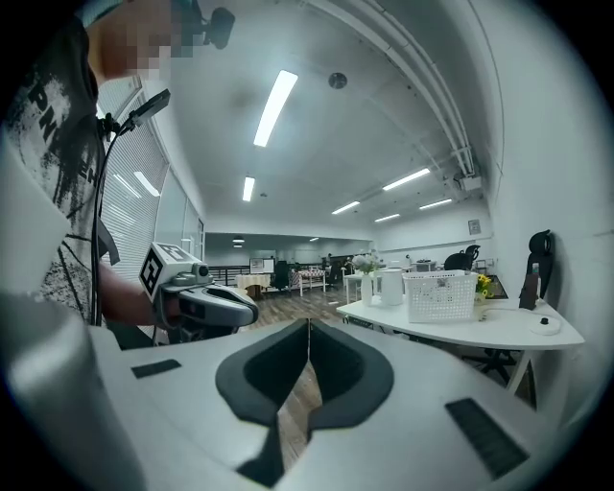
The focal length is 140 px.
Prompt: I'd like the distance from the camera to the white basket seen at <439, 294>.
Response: 0.49 m

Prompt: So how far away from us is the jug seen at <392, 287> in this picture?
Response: 0.87 m

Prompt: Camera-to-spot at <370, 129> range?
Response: 2.43 m

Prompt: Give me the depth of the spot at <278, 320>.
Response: 2.62 m

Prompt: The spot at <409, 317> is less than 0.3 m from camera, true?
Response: no

